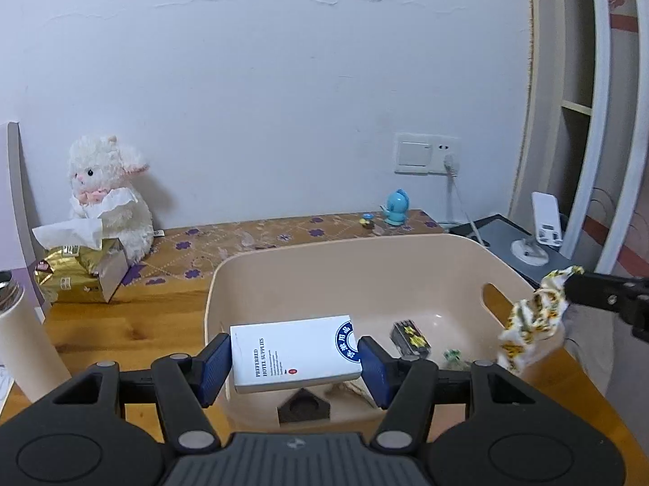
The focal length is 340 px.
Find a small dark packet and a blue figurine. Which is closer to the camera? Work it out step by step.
Small dark packet: pixel (411, 344), depth ≈ 34.5 cm
Blue figurine: pixel (397, 208), depth ≈ 63.8 cm
Compare the depths: 34.5 < 63.8
Answer: small dark packet
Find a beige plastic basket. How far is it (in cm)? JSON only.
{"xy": [341, 278], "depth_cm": 37.0}
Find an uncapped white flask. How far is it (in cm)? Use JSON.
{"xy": [13, 328], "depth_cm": 22.2}
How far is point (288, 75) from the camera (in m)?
0.549
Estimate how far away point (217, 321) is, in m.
0.278
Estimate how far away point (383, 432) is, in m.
0.063
